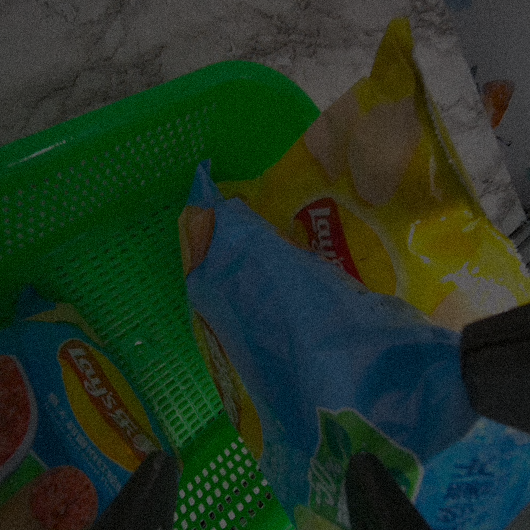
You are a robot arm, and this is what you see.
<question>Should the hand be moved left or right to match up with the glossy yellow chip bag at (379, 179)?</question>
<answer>right</answer>
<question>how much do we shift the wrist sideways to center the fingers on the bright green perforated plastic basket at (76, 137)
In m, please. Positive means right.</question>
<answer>-0.100</answer>
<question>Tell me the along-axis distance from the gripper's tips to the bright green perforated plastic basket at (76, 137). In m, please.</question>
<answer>0.140</answer>
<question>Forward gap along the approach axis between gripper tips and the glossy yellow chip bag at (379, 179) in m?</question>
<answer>0.082</answer>
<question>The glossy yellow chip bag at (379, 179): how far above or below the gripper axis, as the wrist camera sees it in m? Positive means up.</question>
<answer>0.052</answer>
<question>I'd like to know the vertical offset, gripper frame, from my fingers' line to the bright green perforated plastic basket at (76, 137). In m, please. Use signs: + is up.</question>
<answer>0.060</answer>
